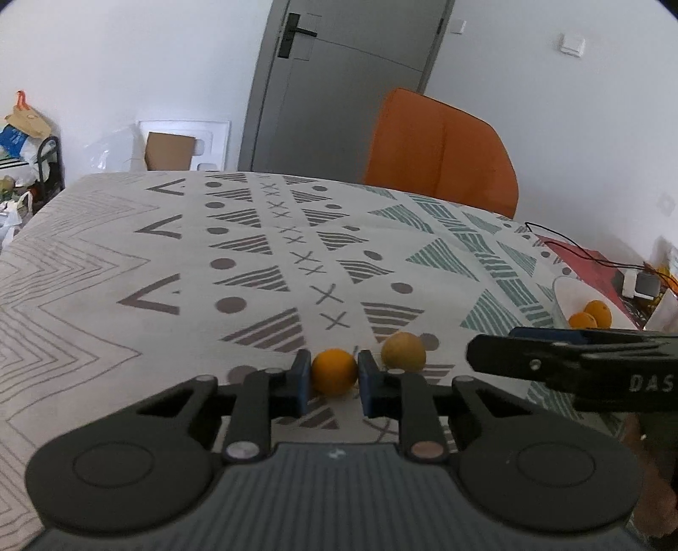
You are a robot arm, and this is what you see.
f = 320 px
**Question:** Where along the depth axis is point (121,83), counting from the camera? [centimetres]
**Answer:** 97.7

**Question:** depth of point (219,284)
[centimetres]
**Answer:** 19.8

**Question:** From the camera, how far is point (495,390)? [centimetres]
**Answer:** 8.5

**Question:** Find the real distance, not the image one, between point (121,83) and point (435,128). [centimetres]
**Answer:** 138.7

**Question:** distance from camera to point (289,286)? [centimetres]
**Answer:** 21.1

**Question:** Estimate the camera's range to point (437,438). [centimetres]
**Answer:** 6.3

